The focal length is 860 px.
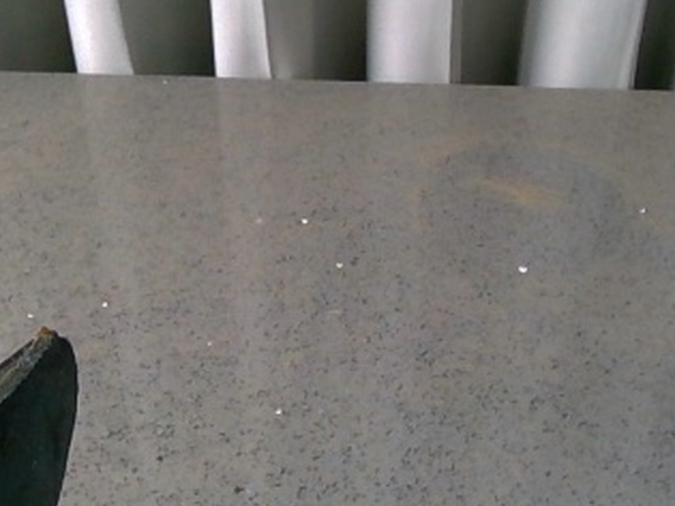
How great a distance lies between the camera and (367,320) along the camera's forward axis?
473 millimetres

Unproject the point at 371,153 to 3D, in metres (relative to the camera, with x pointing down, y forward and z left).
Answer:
(-0.073, 0.620, -0.025)

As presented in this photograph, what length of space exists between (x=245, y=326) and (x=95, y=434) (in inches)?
3.89

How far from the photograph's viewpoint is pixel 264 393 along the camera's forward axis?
0.43m

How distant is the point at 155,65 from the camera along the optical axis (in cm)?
72.1

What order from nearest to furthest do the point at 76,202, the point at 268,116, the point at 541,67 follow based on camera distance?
the point at 76,202
the point at 268,116
the point at 541,67

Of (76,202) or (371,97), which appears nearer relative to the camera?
(76,202)

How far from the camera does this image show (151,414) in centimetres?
41.8

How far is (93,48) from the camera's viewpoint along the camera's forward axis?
2.300 feet

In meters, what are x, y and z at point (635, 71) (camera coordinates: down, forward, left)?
(-0.153, 0.712, -0.252)

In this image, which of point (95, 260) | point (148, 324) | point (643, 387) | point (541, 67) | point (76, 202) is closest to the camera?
point (643, 387)

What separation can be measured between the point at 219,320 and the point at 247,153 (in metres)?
0.18

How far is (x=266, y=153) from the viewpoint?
61.9 centimetres

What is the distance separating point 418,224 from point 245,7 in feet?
0.80

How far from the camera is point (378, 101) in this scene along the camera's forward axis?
68.7cm

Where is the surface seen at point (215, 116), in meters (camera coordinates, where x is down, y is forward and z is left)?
(-0.107, 0.660, 0.095)

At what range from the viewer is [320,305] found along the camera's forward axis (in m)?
0.48

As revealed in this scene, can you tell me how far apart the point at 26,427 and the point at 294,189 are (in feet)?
1.62

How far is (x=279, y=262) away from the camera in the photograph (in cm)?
51.5

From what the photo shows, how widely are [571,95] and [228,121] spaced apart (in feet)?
0.92

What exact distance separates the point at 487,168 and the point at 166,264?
0.780 feet

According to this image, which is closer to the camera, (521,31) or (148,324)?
(148,324)

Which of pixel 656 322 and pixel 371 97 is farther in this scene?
pixel 371 97
